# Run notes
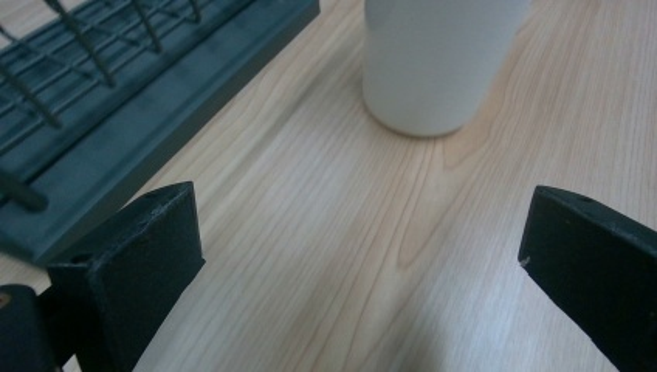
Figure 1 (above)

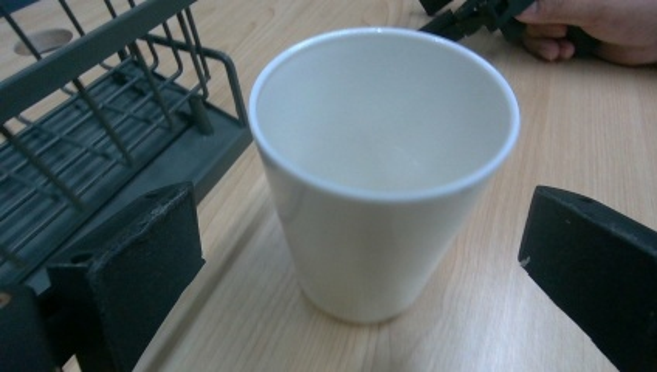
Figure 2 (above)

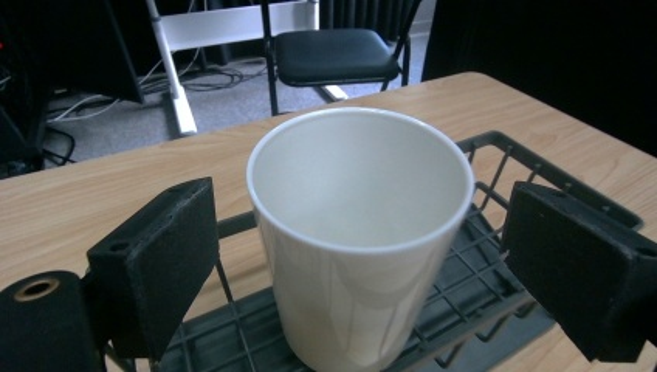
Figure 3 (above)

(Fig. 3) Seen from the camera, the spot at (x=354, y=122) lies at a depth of 13.7 cm.
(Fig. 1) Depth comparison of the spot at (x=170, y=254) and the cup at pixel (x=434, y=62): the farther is the cup at pixel (x=434, y=62).
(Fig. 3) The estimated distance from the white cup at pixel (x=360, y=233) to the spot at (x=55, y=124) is 187.8 cm.
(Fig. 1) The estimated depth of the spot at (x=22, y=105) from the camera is 16.6 cm.
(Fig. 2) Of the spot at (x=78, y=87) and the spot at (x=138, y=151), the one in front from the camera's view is the spot at (x=78, y=87).
